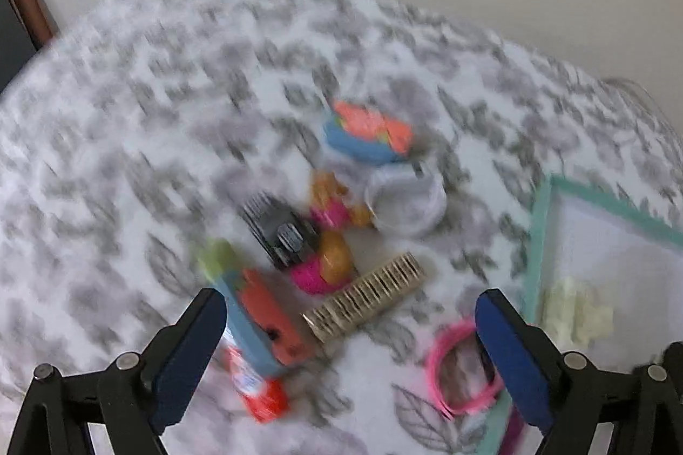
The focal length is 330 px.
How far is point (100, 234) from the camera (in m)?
0.231
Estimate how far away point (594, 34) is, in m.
0.317
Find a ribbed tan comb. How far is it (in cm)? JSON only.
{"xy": [366, 303], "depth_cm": 19.9}
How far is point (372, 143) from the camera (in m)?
0.254
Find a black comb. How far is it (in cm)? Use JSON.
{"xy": [280, 233], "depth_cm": 19.1}
